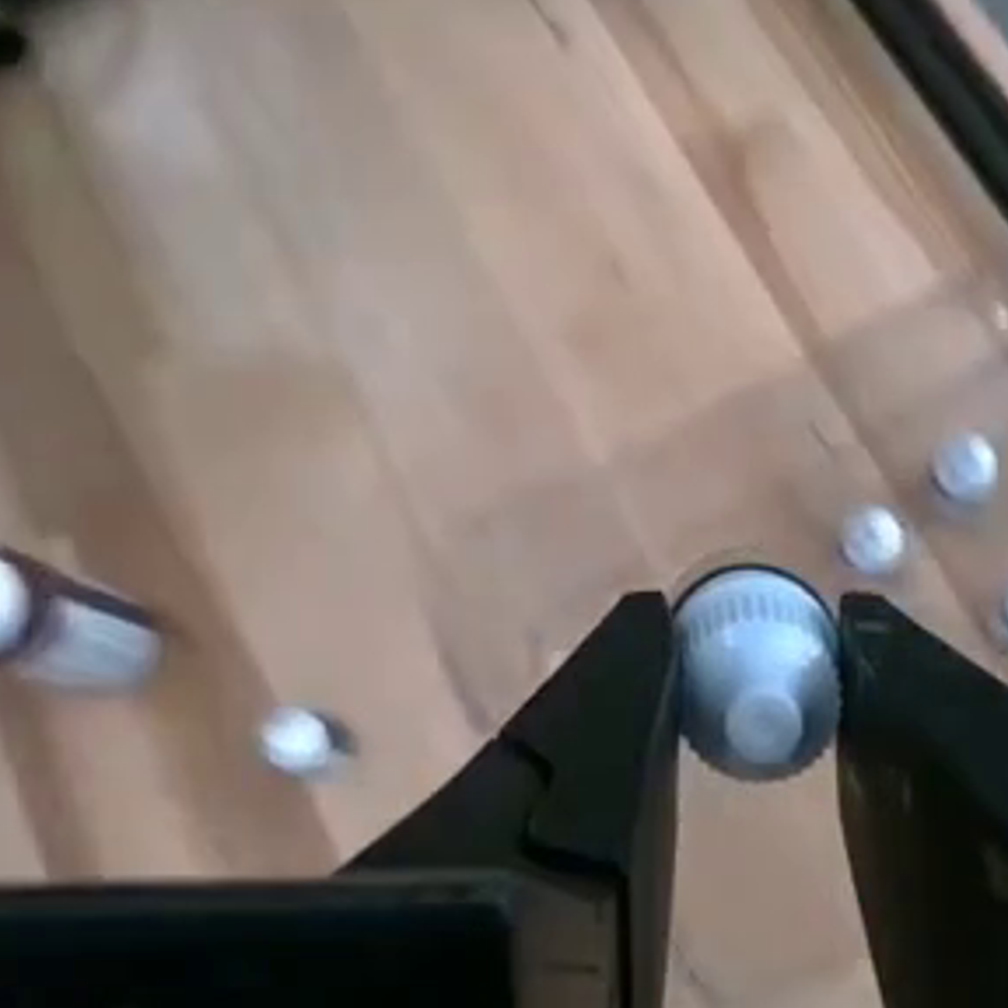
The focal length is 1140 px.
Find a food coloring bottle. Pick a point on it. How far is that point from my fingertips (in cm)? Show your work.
Where the fingertips would meet: at (752, 638), depth ≈ 10.9 cm
Food coloring bottle: at (747, 670), depth ≈ 9.6 cm
Ahead = object depth - fingertip depth = 9.6 - 10.9 = -1.3 cm
Right of the fingertips ≈ -0.2 cm
Down from the fingertips ≈ 0.1 cm
Straight-line distance = sqrt(ahead^2 + right^2 + down^2) = sqrt((-1.3)^2 + (-0.2)^2 + 0.1^2) = 1.3 cm
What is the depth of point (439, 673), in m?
0.386
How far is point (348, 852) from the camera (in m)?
0.369
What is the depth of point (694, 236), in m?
0.435
